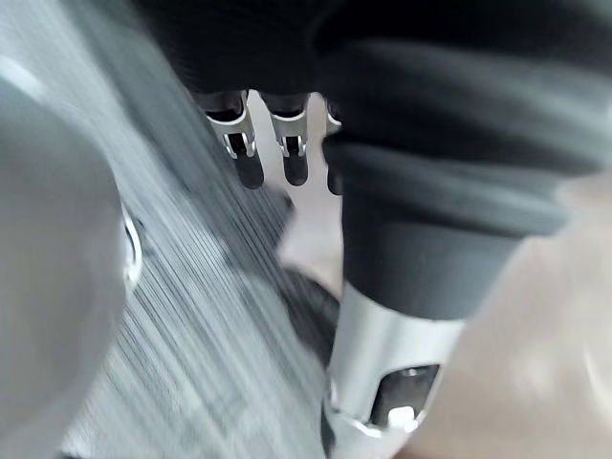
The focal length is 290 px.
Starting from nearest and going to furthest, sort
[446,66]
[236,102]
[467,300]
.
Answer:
1. [446,66]
2. [467,300]
3. [236,102]

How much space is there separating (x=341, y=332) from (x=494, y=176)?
53 mm

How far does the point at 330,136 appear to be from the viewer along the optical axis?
0.06 m

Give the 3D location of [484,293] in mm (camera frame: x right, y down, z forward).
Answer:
(40, 13, 68)

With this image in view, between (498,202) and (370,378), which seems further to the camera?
(370,378)

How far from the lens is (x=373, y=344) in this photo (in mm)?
73

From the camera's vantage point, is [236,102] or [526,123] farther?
[236,102]

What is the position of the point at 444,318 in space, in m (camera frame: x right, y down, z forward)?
(0.031, 0.019, 0.068)

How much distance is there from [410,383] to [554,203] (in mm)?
53

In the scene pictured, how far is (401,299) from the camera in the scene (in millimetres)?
67

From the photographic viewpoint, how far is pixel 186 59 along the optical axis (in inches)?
2.93

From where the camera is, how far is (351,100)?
0.06 m

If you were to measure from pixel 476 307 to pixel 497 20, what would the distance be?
0.06 m

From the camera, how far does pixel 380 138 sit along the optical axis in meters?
0.06

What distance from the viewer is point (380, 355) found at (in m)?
0.07

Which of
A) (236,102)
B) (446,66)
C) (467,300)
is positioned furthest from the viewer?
(236,102)

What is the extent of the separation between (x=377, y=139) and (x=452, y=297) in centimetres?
3.9

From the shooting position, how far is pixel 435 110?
0.05 metres

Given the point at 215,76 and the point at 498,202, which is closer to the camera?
the point at 498,202

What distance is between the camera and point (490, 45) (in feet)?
0.14

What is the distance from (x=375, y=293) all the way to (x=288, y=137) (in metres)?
0.12

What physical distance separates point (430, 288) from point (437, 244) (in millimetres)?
11

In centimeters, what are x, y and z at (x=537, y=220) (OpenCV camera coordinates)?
(4.4, -0.4, 5.7)
